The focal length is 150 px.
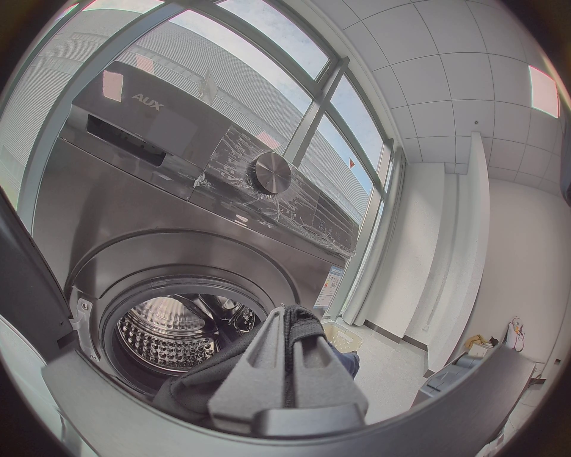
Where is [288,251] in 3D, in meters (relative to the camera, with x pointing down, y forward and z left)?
(0.038, 0.256, -0.005)

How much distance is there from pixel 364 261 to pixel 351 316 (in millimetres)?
794

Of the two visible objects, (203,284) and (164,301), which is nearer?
(203,284)

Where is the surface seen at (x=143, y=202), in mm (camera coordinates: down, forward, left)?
(-28, 131, 156)

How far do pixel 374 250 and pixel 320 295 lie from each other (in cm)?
201.2

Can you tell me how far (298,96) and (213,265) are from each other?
1.500 m

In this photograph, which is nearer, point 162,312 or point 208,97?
point 162,312

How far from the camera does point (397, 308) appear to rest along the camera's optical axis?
1710 mm

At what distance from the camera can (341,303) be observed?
1.899 metres

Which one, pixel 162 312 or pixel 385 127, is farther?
pixel 385 127

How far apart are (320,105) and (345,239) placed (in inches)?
50.50

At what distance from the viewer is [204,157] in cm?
15.5

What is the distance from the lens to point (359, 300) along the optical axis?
187.8 cm

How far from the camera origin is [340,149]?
1.466 meters

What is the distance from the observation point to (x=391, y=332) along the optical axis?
163.4 centimetres

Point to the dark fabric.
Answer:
(297, 320)

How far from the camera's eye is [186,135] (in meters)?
0.139

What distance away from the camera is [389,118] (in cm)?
170.5
